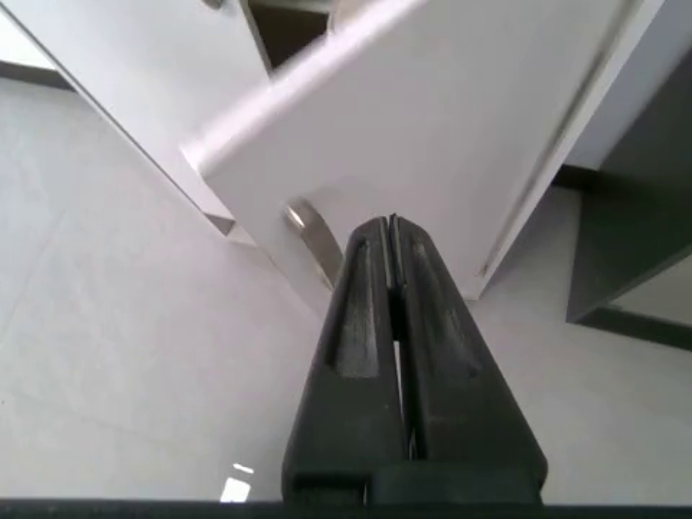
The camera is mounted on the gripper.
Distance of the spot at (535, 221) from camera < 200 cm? Yes
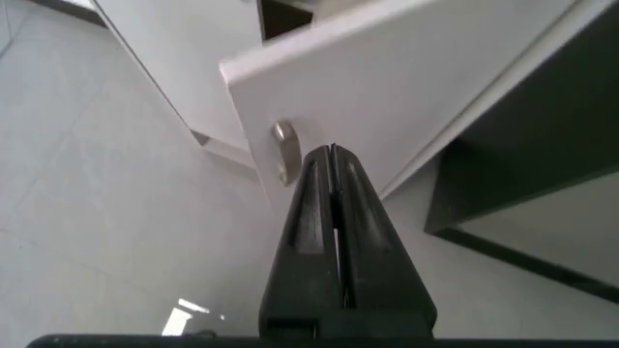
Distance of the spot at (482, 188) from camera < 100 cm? Yes
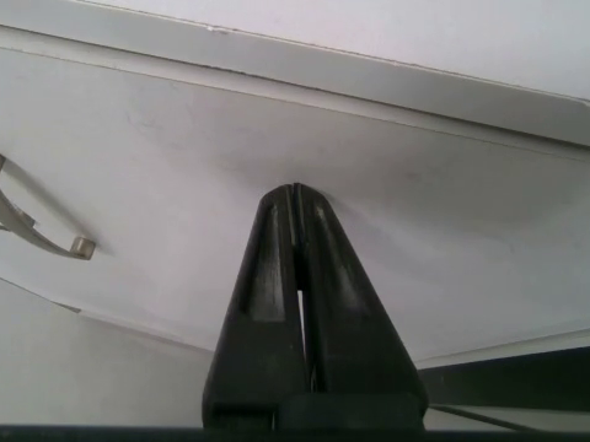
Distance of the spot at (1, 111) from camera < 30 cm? Yes
